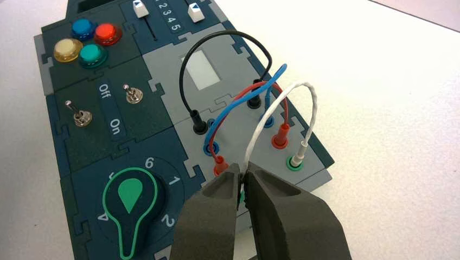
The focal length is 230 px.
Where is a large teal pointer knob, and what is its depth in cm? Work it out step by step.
Pixel: (133, 195)
Edge pixels: (102, 196), (149, 222)
Apparent size = √((149 - 102)² + (222 - 196)²) = 54 px
Real size ≈ 4.0 cm
Depth = focal length × real size / apparent size = 230 × 4.0 / 54 = 17.0 cm
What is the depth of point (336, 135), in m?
0.296
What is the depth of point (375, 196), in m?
0.262
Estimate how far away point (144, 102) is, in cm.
22.9
